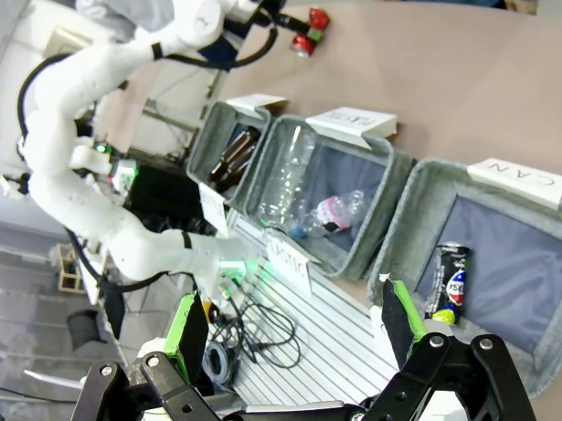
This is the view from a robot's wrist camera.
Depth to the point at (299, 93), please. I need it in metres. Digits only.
0.755
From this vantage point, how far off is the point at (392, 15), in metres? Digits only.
0.602
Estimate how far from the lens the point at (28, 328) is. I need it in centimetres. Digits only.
278.5
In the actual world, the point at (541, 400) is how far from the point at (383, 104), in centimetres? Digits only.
56.4
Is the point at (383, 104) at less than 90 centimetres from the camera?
yes
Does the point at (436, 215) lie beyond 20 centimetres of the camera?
yes
